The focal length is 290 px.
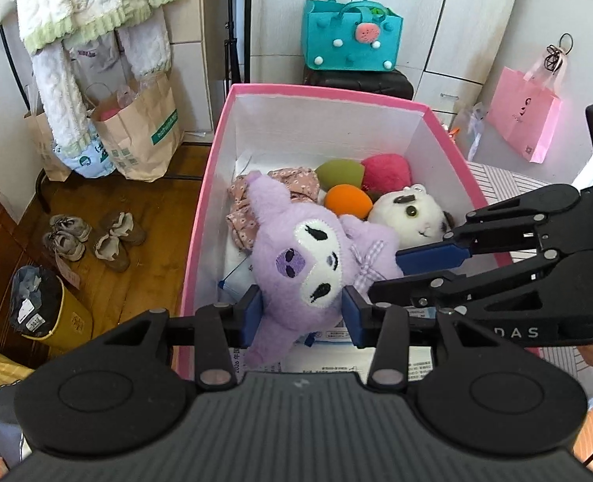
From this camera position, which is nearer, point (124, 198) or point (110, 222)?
point (110, 222)

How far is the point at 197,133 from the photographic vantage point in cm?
123.8

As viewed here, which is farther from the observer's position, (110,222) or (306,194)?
(110,222)

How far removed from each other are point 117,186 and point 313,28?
1045 millimetres

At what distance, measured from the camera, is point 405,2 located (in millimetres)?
704

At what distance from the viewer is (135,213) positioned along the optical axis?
42.11 inches

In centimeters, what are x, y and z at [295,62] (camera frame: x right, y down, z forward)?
(-0.7, -62.7, 89.9)

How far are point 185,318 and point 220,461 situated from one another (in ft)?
0.234

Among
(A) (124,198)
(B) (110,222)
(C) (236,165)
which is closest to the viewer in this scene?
(C) (236,165)

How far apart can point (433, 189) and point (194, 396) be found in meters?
0.269

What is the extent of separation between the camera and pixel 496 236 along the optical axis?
0.483 feet

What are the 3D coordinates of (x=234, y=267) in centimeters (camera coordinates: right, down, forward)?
(-5.2, 2.2, 24.1)

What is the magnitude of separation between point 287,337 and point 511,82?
3.828 feet

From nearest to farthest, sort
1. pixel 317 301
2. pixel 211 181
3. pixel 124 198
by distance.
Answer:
pixel 317 301 < pixel 211 181 < pixel 124 198

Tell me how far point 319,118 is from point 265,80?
32.62 inches

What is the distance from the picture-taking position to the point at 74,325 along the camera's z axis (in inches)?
25.96

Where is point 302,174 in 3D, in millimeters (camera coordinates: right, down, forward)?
(6, -61, 267)

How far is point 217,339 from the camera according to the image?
8.2 centimetres

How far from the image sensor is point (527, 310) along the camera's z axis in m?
0.085

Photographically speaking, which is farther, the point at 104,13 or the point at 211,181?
the point at 104,13

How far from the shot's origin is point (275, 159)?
32.0 cm

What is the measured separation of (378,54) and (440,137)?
0.689 metres

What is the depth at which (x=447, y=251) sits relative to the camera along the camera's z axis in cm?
16.5
